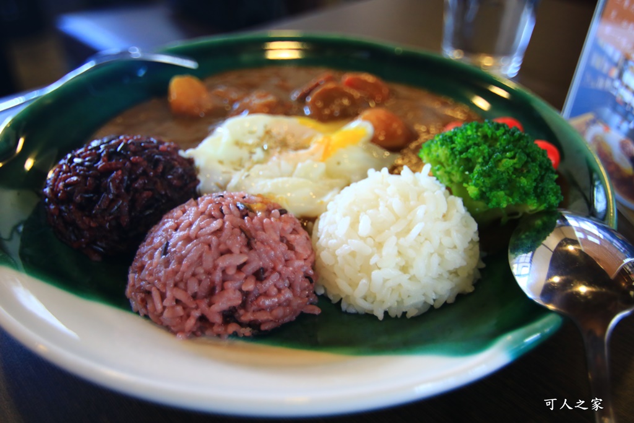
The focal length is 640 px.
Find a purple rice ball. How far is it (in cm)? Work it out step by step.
Pixel: (225, 268)
Edges: (129, 278), (314, 259)
Span in the image = sqrt((314 - 129)^2 + (278 - 259)^2) = 186 px
True span: about 6.1 cm
Depth = focal length * true span / span in the image = 640 * 6.1 / 186 = 21.0 cm
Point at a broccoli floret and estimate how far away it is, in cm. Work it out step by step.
Pixel: (493, 171)
Edges: (425, 143), (561, 197)
Span in the image = sqrt((561 - 425)^2 + (197 - 143)^2) = 146 px
True span: about 5.5 cm
Depth = focal length * true span / span in the image = 640 * 5.5 / 146 = 24.1 cm
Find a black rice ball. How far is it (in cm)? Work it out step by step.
Pixel: (116, 192)
Edges: (49, 221), (192, 159)
Span in the image = sqrt((192 - 49)^2 + (221 - 159)^2) = 156 px
True span: about 5.8 cm
Depth = focal length * true span / span in the image = 640 * 5.8 / 156 = 23.8 cm
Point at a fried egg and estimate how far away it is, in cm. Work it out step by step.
Pixel: (288, 159)
Edges: (185, 155), (394, 159)
Span in the image = sqrt((394 - 185)^2 + (159 - 155)^2) = 209 px
True span: about 9.4 cm
Depth = focal length * true span / span in the image = 640 * 9.4 / 209 = 28.8 cm
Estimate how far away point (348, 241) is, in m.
0.226
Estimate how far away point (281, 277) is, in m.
0.214
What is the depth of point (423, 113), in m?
0.334
